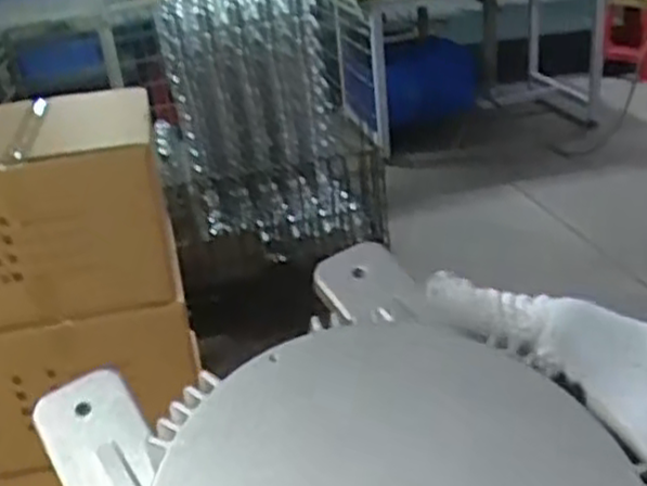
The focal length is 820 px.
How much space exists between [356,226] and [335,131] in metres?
0.478

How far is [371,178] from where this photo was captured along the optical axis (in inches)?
100.14

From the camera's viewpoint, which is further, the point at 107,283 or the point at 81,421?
the point at 107,283

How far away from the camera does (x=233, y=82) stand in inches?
103.61

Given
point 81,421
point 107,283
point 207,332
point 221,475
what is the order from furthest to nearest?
point 207,332 → point 107,283 → point 81,421 → point 221,475

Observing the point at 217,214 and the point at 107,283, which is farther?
the point at 217,214

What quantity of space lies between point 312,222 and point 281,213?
0.105 meters

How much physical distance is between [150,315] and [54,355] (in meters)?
0.175

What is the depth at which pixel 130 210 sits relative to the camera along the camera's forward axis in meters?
1.292

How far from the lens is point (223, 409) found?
0.307 meters

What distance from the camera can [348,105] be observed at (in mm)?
2936

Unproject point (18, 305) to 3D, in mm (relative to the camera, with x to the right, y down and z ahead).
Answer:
(-493, 101, 1305)

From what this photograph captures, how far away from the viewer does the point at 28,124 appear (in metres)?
1.545

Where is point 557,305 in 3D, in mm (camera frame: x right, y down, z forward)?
(96, 26, 342)

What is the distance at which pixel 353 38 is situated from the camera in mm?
2527

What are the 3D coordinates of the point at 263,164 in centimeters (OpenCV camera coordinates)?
(-19.4, -25.6, 266.2)

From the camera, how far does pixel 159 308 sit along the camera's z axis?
1.358m

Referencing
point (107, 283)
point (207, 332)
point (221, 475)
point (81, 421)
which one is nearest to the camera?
point (221, 475)

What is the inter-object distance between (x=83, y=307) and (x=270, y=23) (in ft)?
5.004

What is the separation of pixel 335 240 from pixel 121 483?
2310 millimetres

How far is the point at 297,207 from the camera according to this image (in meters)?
2.710

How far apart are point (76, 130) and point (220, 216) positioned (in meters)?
1.073
